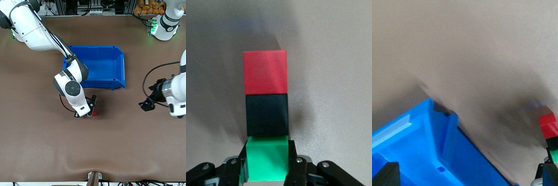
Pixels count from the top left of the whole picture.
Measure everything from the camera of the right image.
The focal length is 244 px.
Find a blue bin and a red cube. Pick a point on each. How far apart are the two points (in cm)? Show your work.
Blue bin: at (429, 124), depth ≈ 39.9 cm
Red cube: at (548, 124), depth ≈ 46.8 cm
Difference in the image plane ≈ 21.3 cm
Depth difference = 46.8 - 39.9 = 6.9 cm
Straight-line distance = √(difference in the image plane² + depth difference²) = √(21.3² + 6.9²) = 22.4 cm
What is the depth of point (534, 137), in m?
0.53
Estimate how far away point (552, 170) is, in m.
0.14
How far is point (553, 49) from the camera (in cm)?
43.9
